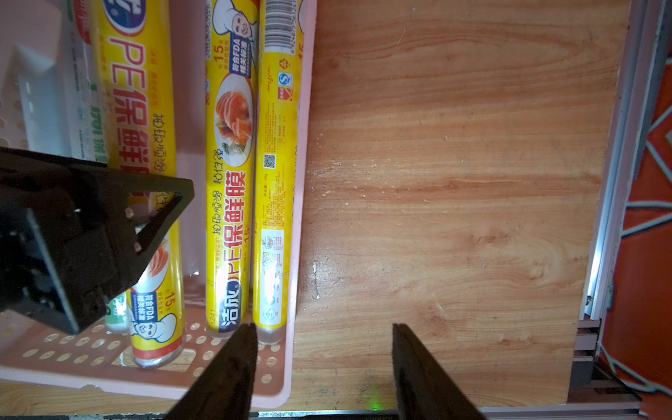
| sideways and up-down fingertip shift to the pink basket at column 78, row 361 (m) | left 0.222; down 0.117 |
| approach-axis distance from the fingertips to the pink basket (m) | 0.064 |
